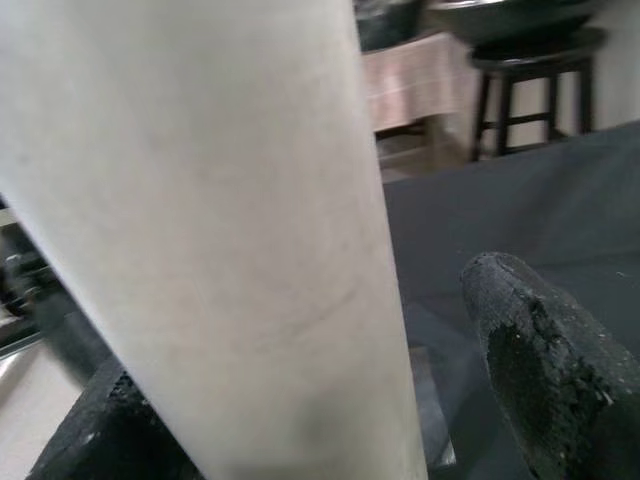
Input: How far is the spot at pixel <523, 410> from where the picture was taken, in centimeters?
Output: about 6.9cm
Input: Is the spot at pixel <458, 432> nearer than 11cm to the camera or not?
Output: no
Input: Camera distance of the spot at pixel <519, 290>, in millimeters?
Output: about 74mm
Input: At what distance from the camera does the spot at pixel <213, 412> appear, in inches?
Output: about 2.1in
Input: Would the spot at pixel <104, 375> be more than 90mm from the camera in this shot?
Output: no
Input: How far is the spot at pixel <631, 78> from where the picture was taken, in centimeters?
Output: about 89.7cm
